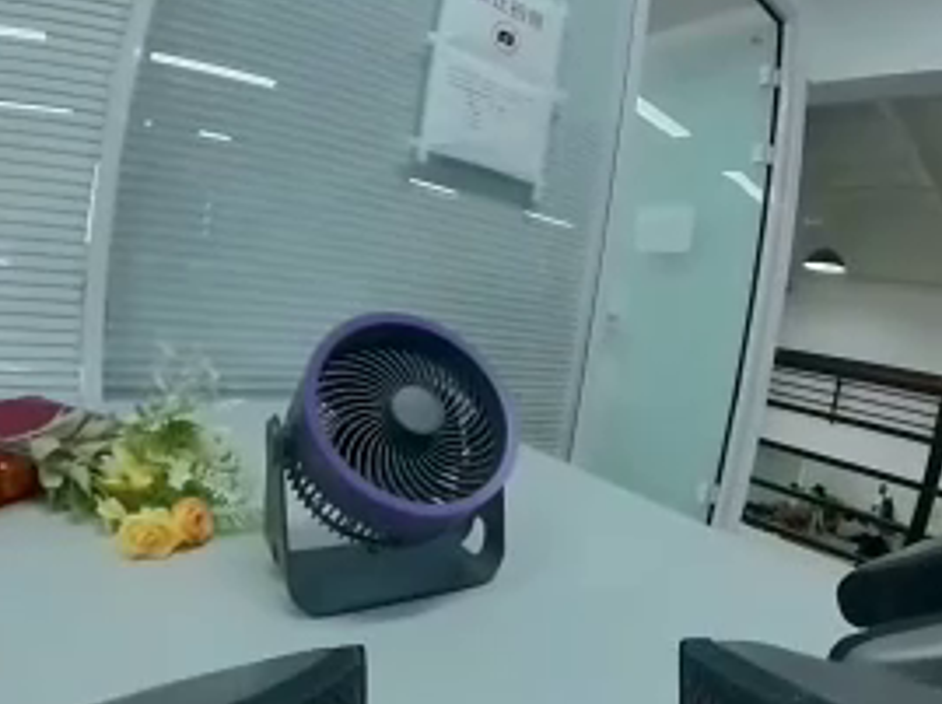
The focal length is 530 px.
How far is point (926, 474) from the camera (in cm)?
173.0
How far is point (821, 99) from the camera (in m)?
2.031
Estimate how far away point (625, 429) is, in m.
1.776
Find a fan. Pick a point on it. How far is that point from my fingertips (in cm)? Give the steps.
Where the fingertips would meet: pixel (562, 642), depth ≈ 11.0 cm
Fan: pixel (393, 446), depth ≈ 33.3 cm
Forward = object depth - fingertip depth = 33.3 - 11.0 = 22.3 cm
Right of the fingertips ≈ -9.3 cm
Down from the fingertips ≈ -2.3 cm
Total distance = sqrt(forward^2 + right^2 + down^2) = sqrt(22.3^2 + (-9.3)^2 + (-2.3)^2) = 24.3 cm
